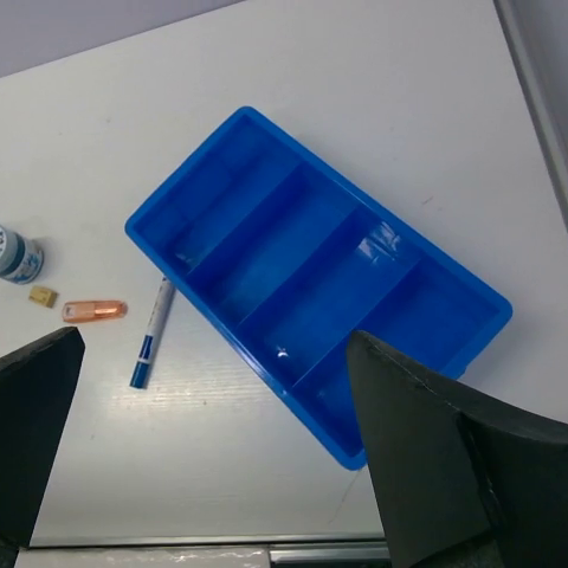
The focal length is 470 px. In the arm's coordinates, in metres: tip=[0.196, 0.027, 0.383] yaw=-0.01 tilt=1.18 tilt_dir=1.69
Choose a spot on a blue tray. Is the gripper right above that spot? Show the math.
Blue tray: pixel (283, 253)
Going straight down, the gripper lands at: (329, 397)
Error right in the picture ≈ -0.045 m
Error up in the picture ≈ 0.164 m
Picture right, in the arm's axes = (cos(yaw), sin(yaw)) = (cos(-0.01), sin(-0.01)) = (1.000, -0.010)
Picture up, in the arm's axes = (-sin(yaw), cos(yaw)) = (0.010, 1.000)
Move = error right · picture right + error up · picture up = -0.045 · (1.000, -0.010) + 0.164 · (0.010, 1.000) = (-0.043, 0.164) m
New position = tip + move = (0.196, 0.027) + (-0.043, 0.164) = (0.153, 0.191) m
Length of the move = √((-0.043)² + 0.164²) = 0.170 m
Lined up (within 0.02 m)? 0.170 ≥ 0.02, so no
